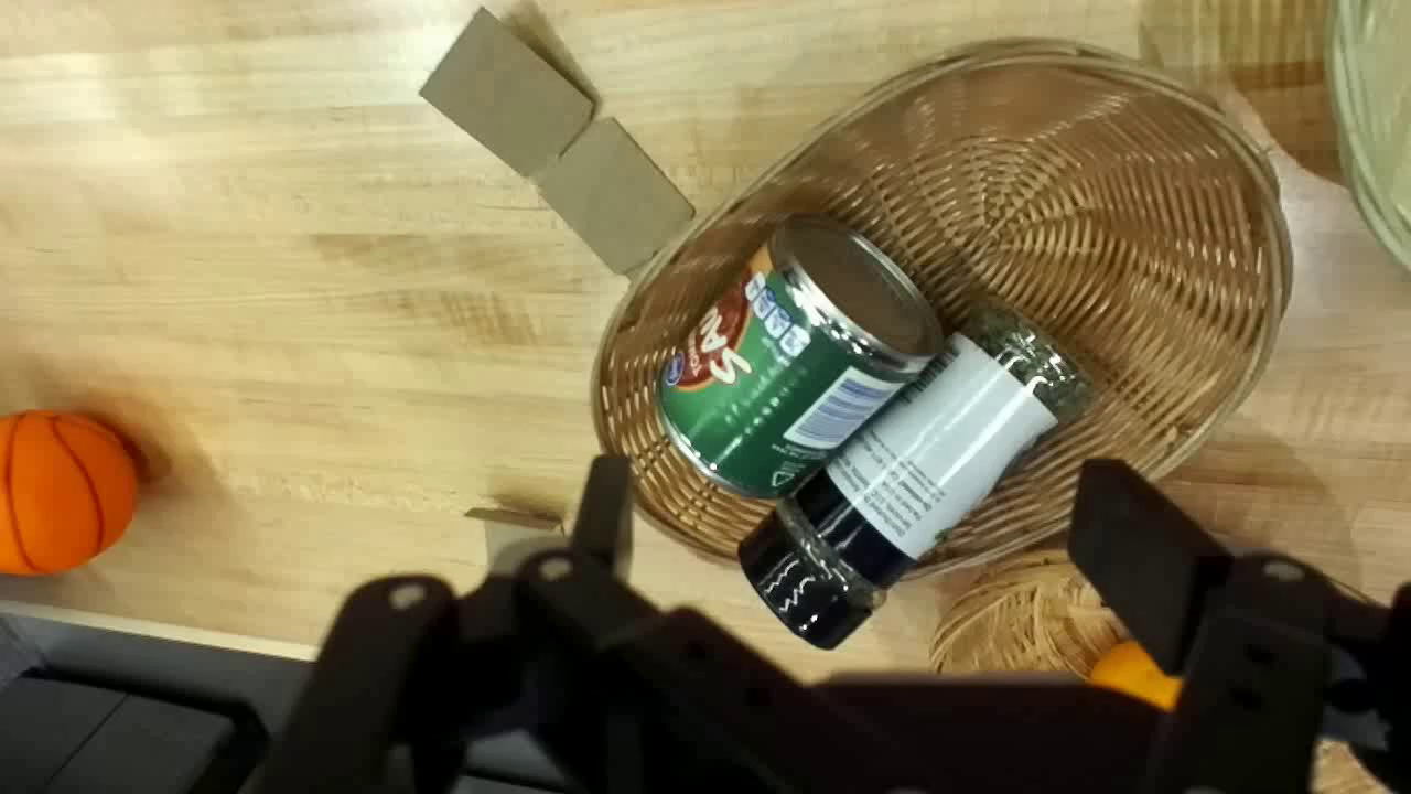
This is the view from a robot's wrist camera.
- need width of the green can at pixel (772, 387)
(1) 11 cm
(2) 6 cm
- (2)
- Check the length of the green can at pixel (772, 387).
(1) 10 cm
(2) 6 cm
- (1)
- Give me the direct distance from the spice bottle at pixel (937, 447) to the brown basket at pixel (1113, 210).
(1) 15 cm
(2) 6 cm
(3) 9 cm
- (3)
